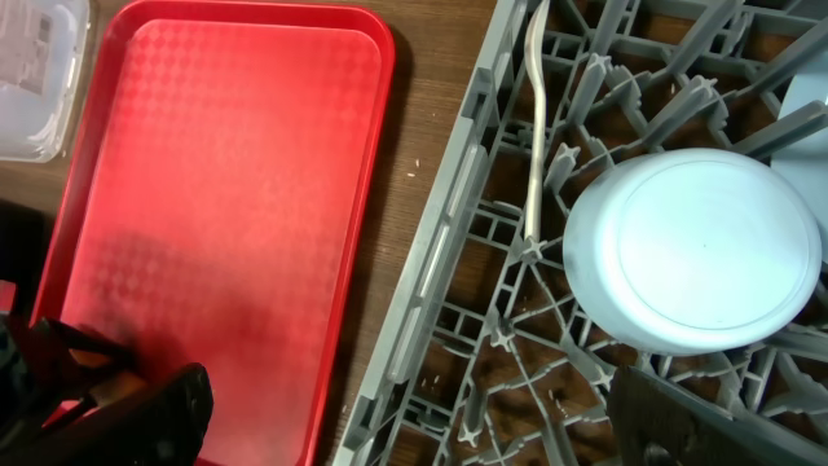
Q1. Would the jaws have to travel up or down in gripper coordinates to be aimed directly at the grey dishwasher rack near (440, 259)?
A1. Down

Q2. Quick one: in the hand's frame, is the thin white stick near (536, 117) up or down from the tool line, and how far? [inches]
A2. 1.1 in up

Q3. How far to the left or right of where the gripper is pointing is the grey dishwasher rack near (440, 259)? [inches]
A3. 0.7 in right

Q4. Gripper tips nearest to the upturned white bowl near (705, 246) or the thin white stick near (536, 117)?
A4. The upturned white bowl

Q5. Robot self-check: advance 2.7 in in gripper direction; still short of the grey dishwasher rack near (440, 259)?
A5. Yes

